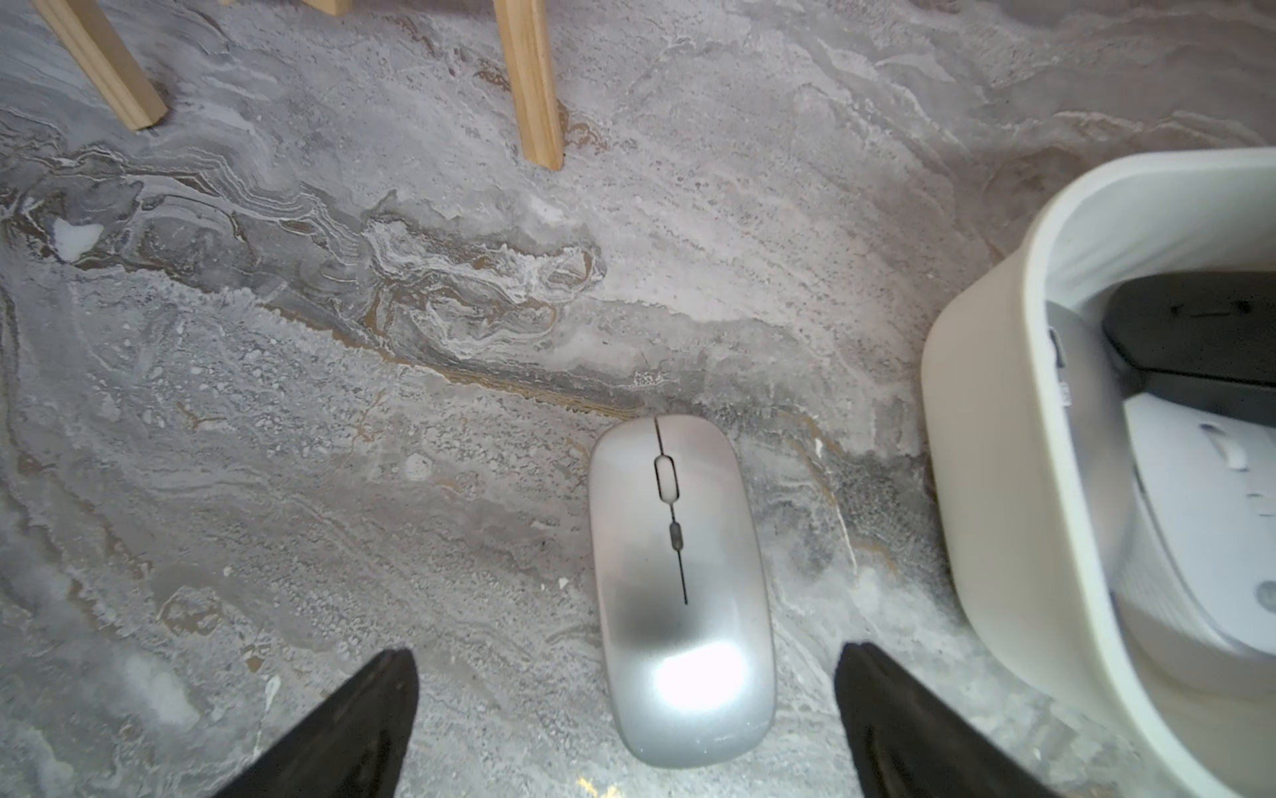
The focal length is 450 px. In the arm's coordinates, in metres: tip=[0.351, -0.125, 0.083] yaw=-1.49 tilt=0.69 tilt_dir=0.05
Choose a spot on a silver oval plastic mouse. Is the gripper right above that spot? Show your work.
Silver oval plastic mouse: pixel (688, 652)
Where the gripper would land: (623, 612)
Gap right in the picture ≈ 0.020 m
Gap up in the picture ≈ -0.012 m
Picture right, in the arm's axes = (cos(yaw), sin(yaw)) = (cos(-1.49), sin(-1.49)) = (0.081, -0.997)
Picture up, in the arm's axes = (-sin(yaw), cos(yaw)) = (0.997, 0.081)
Move = gap right × picture right + gap up × picture up = 0.020 × (0.081, -0.997) + (-0.012) × (0.997, 0.081) = (-0.010, -0.021) m
Goal = tip + move = (0.351, -0.125) + (-0.010, -0.021) = (0.341, -0.146) m
Length of the move = √((-0.010)² + (-0.021)²) = 0.023 m
Lined up (within 0.02 m)? 0.023 ≥ 0.02, so no
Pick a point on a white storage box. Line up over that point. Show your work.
White storage box: pixel (1039, 580)
Where the gripper would land: (623, 612)
Gap right in the picture ≈ 0.109 m
Gap up in the picture ≈ 0.011 m
Picture right, in the arm's axes = (cos(yaw), sin(yaw)) = (cos(-1.49), sin(-1.49)) = (0.081, -0.997)
Picture up, in the arm's axes = (-sin(yaw), cos(yaw)) = (0.997, 0.081)
Move = gap right × picture right + gap up × picture up = 0.109 × (0.081, -0.997) + 0.011 × (0.997, 0.081) = (0.020, -0.108) m
Goal = tip + move = (0.351, -0.125) + (0.020, -0.108) = (0.371, -0.233) m
Length of the move = √(0.020² + (-0.108)²) = 0.110 m
Lined up to begin with (within 0.02 m)? 0.110 ≥ 0.02, so no
